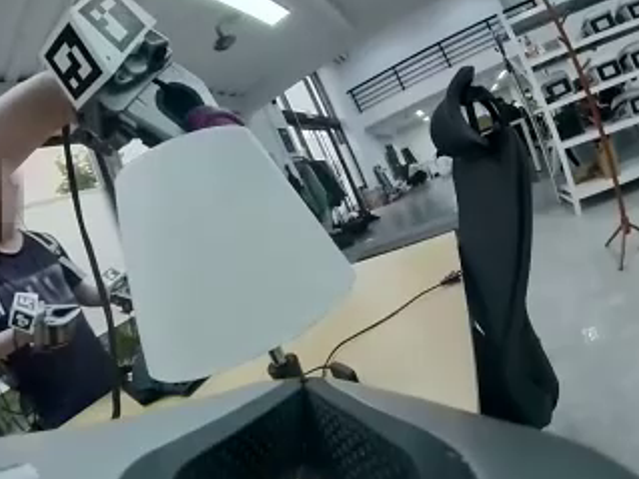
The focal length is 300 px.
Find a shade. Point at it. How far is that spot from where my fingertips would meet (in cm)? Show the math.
Where the fingertips would meet: pixel (286, 373), depth ≈ 10.7 cm
Shade: pixel (209, 253), depth ≈ 19.3 cm
Forward = object depth − fingertip depth = 19.3 − 10.7 = 8.6 cm
Right of the fingertips ≈ -5.6 cm
Down from the fingertips ≈ -3.9 cm
Total distance = √(forward² + right² + down²) = √(8.6² + (-5.6)² + (-3.9)²) = 11.0 cm
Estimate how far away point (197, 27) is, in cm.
229.4
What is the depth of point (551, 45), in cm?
199.8
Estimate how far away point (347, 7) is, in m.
2.842
